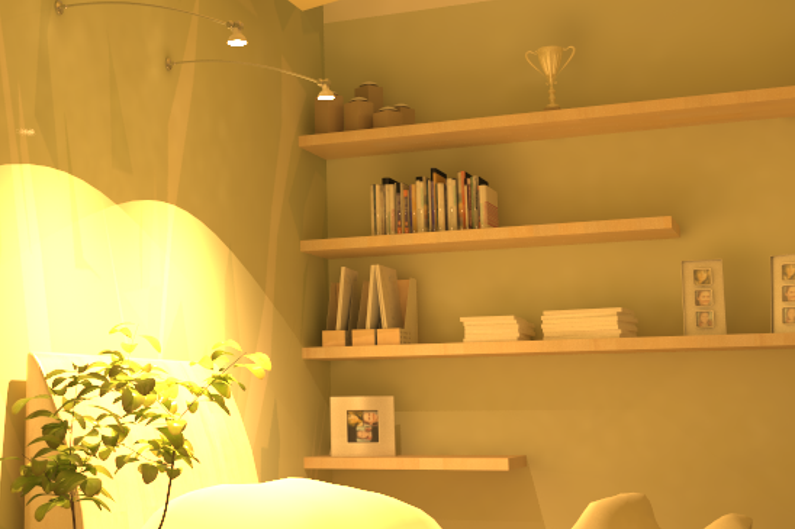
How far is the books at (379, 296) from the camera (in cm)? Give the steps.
Edges: (377, 264), (381, 327)
Real size ~ 23.3 cm
Size in pixels = sqrt((381 - 377)**2 + (327 - 264)**2) = 63 px
Focal length ~ 1290 px
Distance from the camera = focal length * real size / size in pixels = 1290 * 23.3 / 63 = 477.1 cm
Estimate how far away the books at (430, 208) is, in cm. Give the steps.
Edges: (430, 179), (431, 231)
Real size ~ 19.1 cm
Size in pixels = sqrt((431 - 430)**2 + (231 - 179)**2) = 52 px
Distance from the camera = focal length * real size / size in pixels = 1290 * 19.1 / 52 = 473.8 cm
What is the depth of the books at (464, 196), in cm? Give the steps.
Edges: (463, 170), (464, 230)
Real size ~ 21.9 cm
Size in pixels = sqrt((464 - 463)**2 + (230 - 170)**2) = 60 px
Distance from the camera = focal length * real size / size in pixels = 1290 * 21.9 / 60 = 470.8 cm
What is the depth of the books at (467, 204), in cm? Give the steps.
Edges: (466, 174), (467, 228)
Real size ~ 20.2 cm
Size in pixels = sqrt((467 - 466)**2 + (228 - 174)**2) = 54 px
Distance from the camera = focal length * real size / size in pixels = 1290 * 20.2 / 54 = 482.6 cm
